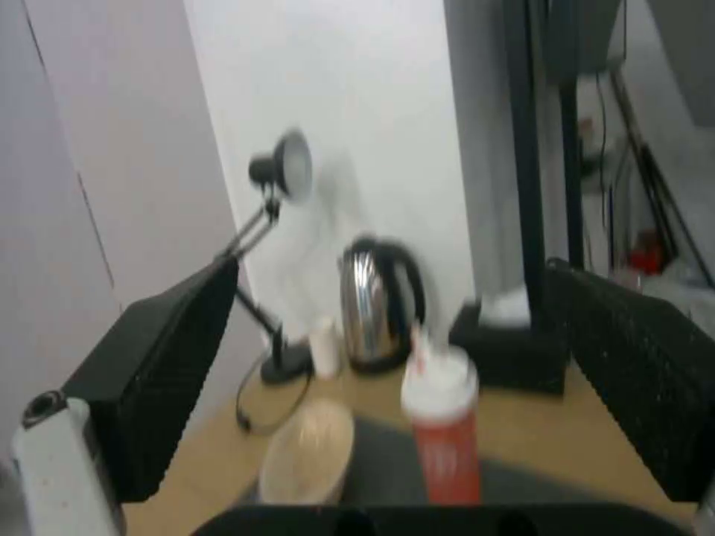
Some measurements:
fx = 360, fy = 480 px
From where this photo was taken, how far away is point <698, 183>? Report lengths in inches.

Looks like 89.1 inches.

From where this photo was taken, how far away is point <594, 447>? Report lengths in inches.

Looks like 21.5 inches.

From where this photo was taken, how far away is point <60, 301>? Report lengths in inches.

Looks like 41.6 inches.

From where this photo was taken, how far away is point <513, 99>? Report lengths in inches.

Looks like 29.1 inches.

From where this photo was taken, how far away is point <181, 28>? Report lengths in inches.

Looks like 45.7 inches.

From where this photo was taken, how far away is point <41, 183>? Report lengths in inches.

Looks like 39.8 inches.

